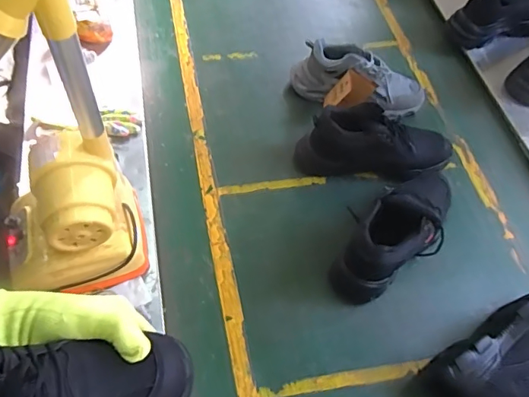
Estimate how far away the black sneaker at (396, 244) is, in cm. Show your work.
Opposite edges: (331, 285), (451, 193)
Actual span across the view ≈ 26.6 cm
Span in pixels = √((451 - 331)² + (285 - 193)²) = 151 px
Focal length ≈ 470 px
Depth = focal length · actual span / span in pixels = 470 · 26.6 / 151 = 82.8 cm
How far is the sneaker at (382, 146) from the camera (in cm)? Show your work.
Opposite edges: (296, 143), (452, 152)
Actual span across the view ≈ 31.2 cm
Span in pixels = √((452 - 296)² + (152 - 143)²) = 156 px
Depth = focal length · actual span / span in pixels = 470 · 31.2 / 156 = 94.0 cm
